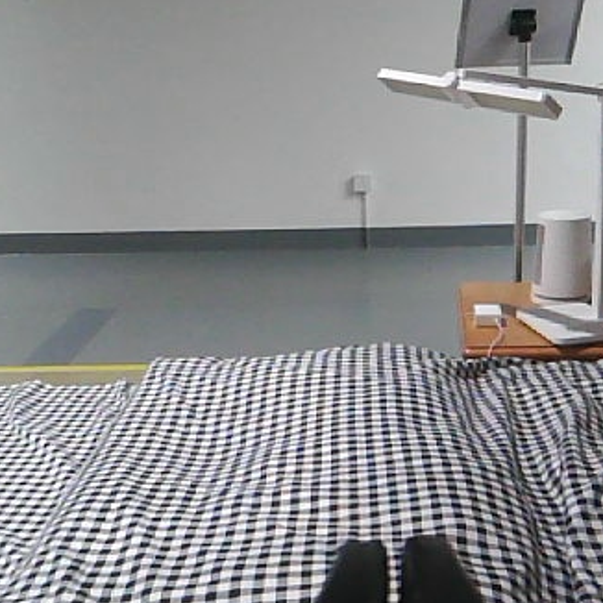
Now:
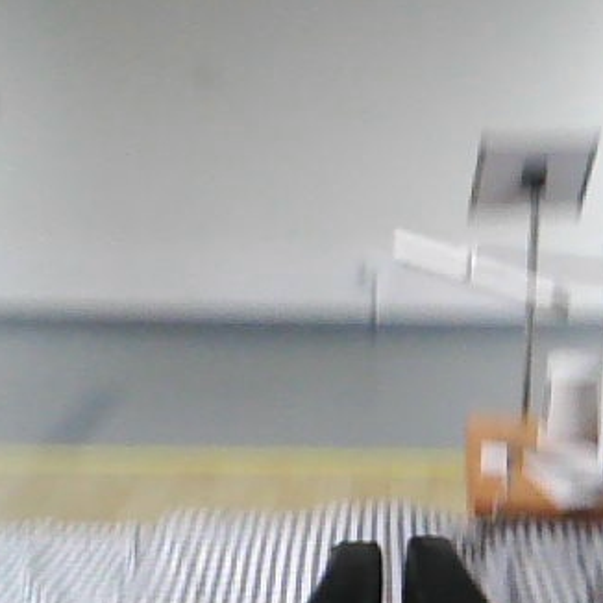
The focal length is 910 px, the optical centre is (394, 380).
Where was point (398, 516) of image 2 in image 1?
[391, 354]
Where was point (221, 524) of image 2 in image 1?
[212, 364]
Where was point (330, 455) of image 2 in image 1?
hidden
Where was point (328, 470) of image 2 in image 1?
hidden
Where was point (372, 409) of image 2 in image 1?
[366, 317]
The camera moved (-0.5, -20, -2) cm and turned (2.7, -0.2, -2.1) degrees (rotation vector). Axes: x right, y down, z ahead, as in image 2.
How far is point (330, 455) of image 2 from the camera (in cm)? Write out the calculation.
In image 1: hidden, so can't triangulate
Depth by eye ≈ 317.5 cm
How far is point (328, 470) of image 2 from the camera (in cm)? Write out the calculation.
In image 1: hidden, so can't triangulate
Depth by eye ≈ 306.9 cm
